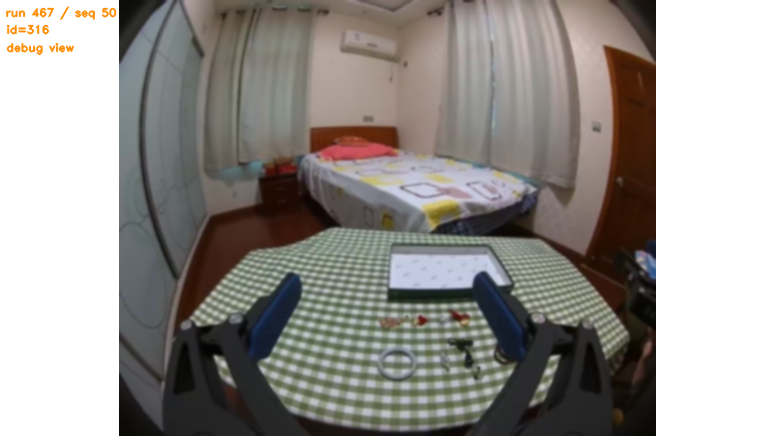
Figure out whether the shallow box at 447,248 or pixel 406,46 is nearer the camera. shallow box at 447,248
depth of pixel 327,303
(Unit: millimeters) 443
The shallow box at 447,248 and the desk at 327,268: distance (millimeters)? 373
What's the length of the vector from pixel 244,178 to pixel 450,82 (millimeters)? 2708
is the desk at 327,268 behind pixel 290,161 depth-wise No.
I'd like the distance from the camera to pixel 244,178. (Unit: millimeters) 2058
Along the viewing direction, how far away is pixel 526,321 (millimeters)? 63
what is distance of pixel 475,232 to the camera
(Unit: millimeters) 1091
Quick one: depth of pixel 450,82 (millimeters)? 1980
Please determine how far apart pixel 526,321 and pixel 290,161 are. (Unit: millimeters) 2452
